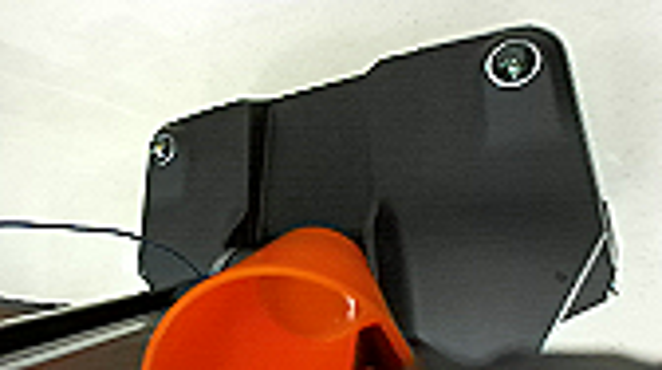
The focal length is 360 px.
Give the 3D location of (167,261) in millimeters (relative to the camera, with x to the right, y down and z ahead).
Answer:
(-262, 124, 572)

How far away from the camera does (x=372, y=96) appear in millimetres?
463

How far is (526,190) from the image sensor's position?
1.240 feet

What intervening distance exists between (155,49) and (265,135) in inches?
28.00

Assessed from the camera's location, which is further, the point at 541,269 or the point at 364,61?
the point at 364,61

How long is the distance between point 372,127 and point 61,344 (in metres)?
0.374

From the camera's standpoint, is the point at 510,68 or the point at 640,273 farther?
the point at 640,273

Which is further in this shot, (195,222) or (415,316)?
(195,222)

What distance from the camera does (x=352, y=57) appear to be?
796 millimetres

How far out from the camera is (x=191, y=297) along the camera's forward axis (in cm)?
13.8

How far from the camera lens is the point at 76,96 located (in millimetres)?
1191

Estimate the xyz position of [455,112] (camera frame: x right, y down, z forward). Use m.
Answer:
(0.147, -0.086, 0.420)

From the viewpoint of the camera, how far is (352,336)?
7.12 inches

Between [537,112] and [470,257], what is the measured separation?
0.174m

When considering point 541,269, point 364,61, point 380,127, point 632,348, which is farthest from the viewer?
point 364,61

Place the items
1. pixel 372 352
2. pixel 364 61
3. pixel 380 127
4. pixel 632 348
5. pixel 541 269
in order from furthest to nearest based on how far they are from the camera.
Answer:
pixel 364 61
pixel 632 348
pixel 380 127
pixel 541 269
pixel 372 352

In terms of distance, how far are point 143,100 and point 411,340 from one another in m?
1.021

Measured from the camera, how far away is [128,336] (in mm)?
204

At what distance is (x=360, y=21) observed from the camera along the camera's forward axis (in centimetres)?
79.6

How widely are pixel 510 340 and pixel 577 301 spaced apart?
11.7 cm

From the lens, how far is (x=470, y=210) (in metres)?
0.394

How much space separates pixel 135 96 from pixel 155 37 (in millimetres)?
186

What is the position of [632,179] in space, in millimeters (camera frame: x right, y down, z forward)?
(486, -9, 572)
